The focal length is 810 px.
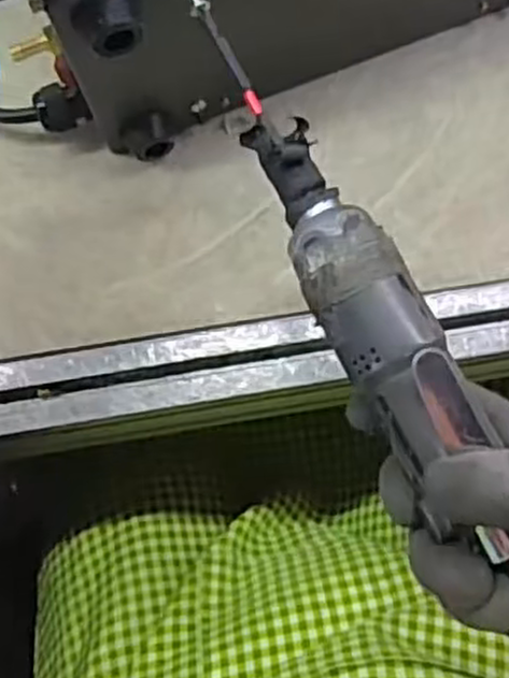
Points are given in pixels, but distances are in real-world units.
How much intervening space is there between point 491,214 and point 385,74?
11.1 centimetres

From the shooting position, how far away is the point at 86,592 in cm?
55.5

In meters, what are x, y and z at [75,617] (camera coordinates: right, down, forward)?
(-0.115, 0.178, 0.552)

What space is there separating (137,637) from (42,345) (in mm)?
194

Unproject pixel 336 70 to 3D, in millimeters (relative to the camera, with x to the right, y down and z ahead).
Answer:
(51, -167, 487)

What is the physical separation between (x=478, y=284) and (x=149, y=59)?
22.4 centimetres

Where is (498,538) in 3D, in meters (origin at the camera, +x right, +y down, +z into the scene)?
(0.086, 0.069, 0.292)

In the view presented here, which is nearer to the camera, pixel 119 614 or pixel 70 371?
pixel 70 371

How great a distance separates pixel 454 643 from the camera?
46.0cm

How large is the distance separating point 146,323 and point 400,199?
0.536 feet

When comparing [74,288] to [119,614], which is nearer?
[74,288]

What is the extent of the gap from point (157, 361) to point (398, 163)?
18.2 cm

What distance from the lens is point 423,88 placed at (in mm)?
484

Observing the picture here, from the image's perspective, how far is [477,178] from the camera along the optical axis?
46.7cm

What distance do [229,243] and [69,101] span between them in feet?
0.402

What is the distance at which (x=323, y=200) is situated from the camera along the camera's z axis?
32.6 centimetres

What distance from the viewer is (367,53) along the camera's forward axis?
489 mm

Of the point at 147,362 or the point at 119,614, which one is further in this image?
the point at 119,614

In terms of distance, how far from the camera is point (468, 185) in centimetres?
46.7

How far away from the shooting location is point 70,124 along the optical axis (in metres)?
0.467

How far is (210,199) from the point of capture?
47.5cm
